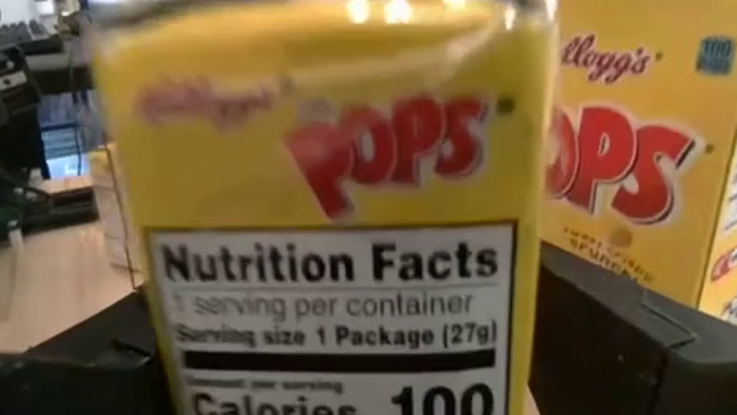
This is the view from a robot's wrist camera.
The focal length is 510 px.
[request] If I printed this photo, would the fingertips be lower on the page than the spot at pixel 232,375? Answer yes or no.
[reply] No
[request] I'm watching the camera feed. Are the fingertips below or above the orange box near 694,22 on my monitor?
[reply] Below
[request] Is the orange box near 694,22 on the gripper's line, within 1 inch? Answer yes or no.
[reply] No
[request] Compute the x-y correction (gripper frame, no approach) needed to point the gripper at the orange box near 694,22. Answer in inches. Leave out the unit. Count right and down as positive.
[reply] [2.6, -1.8]
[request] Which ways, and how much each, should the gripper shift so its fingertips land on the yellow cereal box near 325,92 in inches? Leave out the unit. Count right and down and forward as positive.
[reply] [-0.4, -1.7, -1.8]
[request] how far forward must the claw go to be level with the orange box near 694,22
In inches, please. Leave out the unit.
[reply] 0.5
